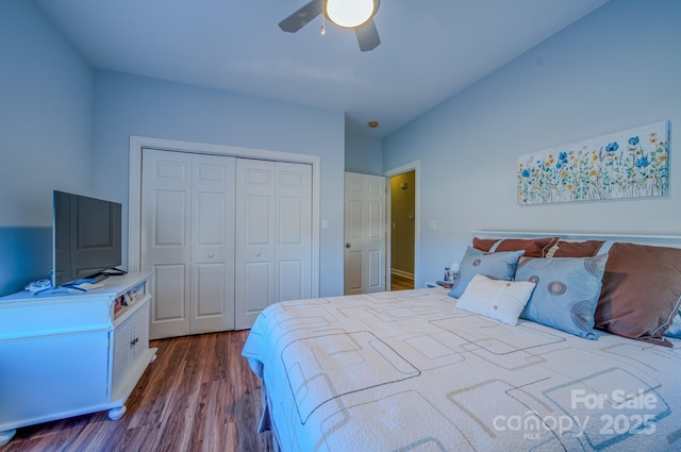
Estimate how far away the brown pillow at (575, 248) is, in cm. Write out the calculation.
Edges: (556, 249), (600, 248)
Physical size: about 26.4 cm
Size in pixels = sqrt((600 - 556)^2 + (249 - 248)^2) = 44 px
Focal length: about 260 px
Depth = focal length * physical size / size in pixels = 260 * 26.4 / 44 = 156.0 cm
